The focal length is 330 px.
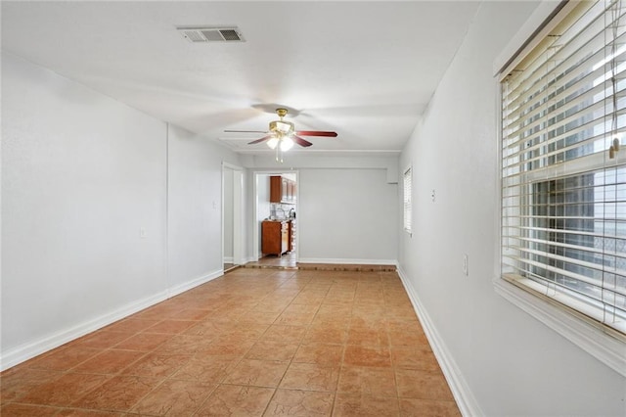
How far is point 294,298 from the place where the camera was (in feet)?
15.0

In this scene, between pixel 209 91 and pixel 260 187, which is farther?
pixel 260 187

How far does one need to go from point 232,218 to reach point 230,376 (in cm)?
531

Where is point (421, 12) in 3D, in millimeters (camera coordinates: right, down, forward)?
(626, -1135, 1926)

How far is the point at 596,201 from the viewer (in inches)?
38.4

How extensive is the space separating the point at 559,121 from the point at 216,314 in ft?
12.1

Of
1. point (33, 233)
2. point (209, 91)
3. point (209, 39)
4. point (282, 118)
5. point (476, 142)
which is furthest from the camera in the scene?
point (282, 118)

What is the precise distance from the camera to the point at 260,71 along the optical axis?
9.13 feet

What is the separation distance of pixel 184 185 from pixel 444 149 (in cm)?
365

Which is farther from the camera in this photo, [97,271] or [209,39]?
[97,271]

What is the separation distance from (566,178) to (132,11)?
234cm

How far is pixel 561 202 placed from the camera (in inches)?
46.7

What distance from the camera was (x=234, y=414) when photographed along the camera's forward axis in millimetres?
1980

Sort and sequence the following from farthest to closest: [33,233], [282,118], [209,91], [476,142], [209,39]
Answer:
[282,118], [209,91], [33,233], [209,39], [476,142]

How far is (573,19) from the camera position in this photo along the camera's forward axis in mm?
1046

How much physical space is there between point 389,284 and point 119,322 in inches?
150

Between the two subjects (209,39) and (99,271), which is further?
(99,271)

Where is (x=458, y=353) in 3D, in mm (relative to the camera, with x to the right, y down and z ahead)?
(960, 960, 2199)

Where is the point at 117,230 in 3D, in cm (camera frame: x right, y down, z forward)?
(-212, 24, 362)

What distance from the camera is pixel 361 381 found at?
7.70 feet

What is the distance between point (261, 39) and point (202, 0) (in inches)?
19.5

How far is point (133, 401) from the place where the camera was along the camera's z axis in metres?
2.11

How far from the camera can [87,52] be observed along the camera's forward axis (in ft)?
8.11
